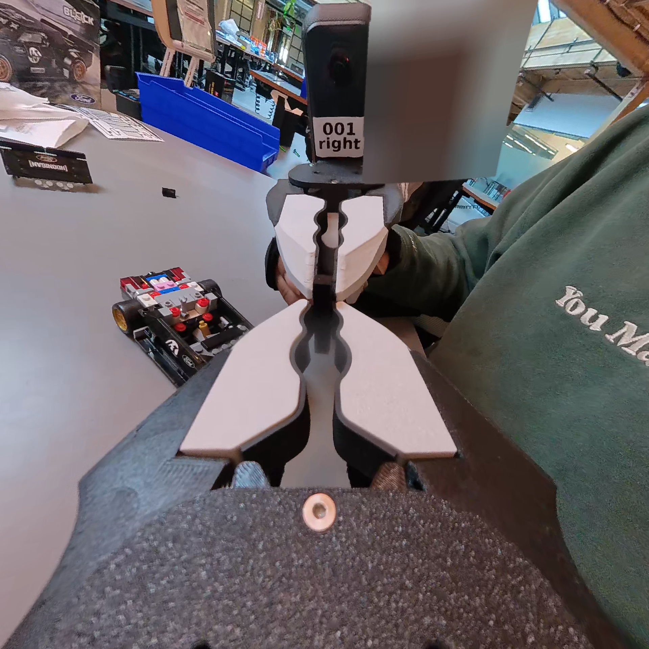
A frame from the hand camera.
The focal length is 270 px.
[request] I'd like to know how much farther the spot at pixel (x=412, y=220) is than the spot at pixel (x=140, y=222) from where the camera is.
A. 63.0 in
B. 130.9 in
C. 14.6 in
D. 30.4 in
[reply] D.
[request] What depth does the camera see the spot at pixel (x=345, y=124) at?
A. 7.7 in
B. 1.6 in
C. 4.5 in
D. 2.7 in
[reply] A.
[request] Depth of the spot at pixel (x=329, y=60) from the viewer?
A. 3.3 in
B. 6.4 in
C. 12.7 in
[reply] B.
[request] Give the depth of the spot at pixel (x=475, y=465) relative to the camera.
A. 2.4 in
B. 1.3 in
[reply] A.
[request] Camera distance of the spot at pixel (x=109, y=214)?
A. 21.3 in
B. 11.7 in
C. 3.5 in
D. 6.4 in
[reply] B.
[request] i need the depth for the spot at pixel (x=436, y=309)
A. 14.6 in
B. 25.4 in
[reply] A.
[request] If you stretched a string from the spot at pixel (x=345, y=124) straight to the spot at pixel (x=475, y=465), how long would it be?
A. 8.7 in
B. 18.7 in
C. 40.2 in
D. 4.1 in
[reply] A.
